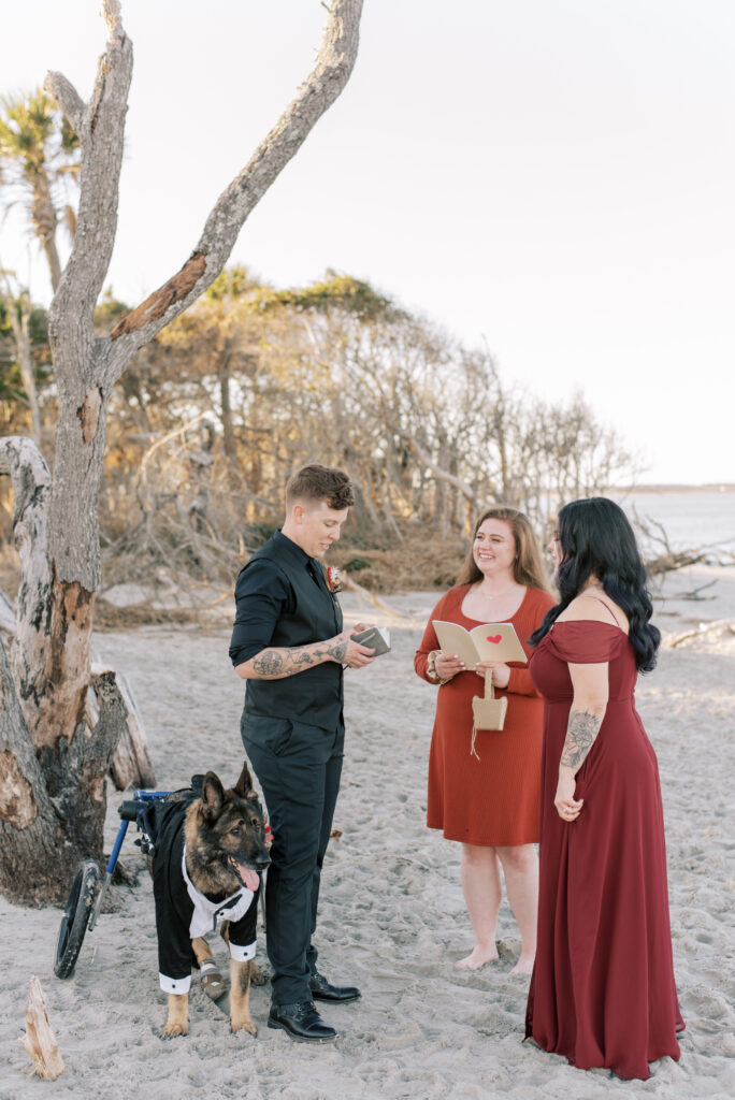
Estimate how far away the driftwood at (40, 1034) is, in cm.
301.2
